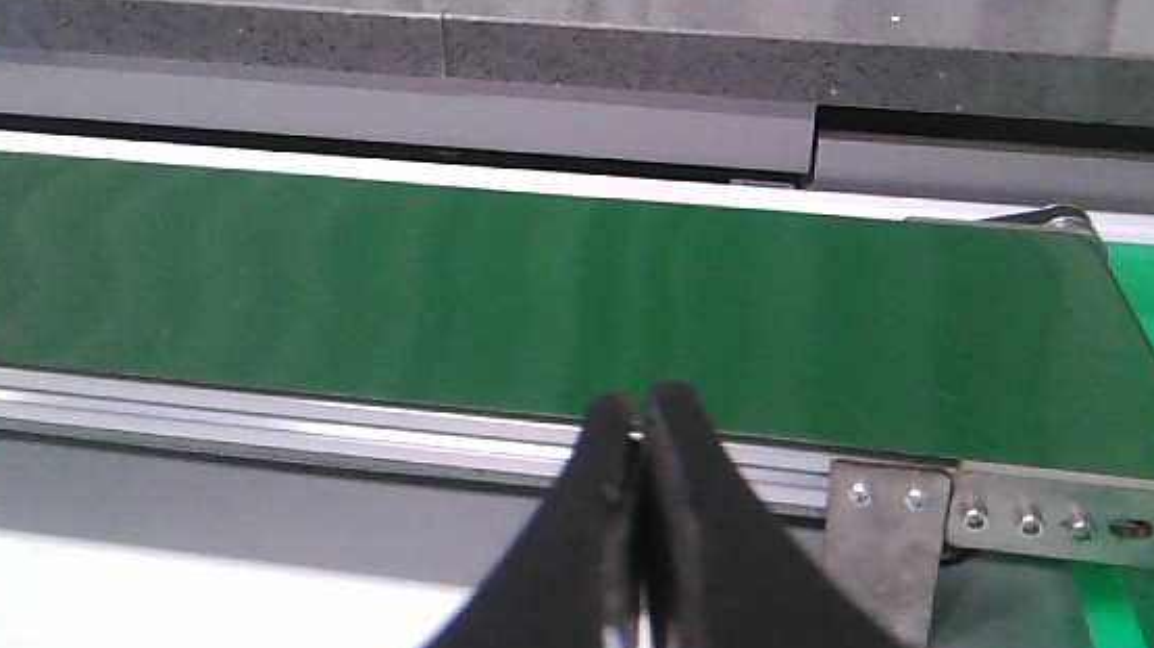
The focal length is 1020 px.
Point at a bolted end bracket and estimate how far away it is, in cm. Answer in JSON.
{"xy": [886, 513], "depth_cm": 29.8}
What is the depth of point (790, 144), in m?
0.613
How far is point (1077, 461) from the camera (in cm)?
29.4
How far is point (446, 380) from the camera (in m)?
0.324
